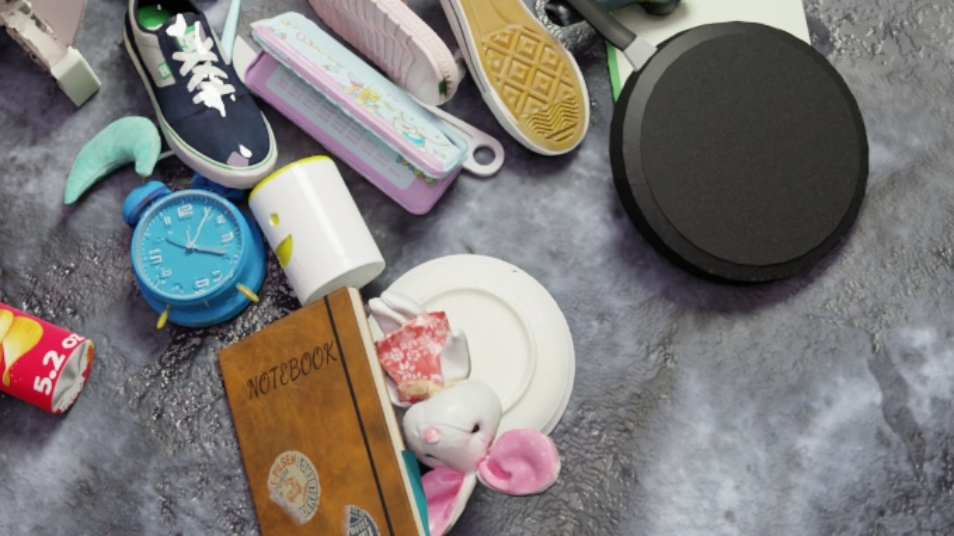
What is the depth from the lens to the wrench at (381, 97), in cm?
117.8
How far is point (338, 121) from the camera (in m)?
1.097
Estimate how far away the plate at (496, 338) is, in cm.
107.8
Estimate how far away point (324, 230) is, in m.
1.065
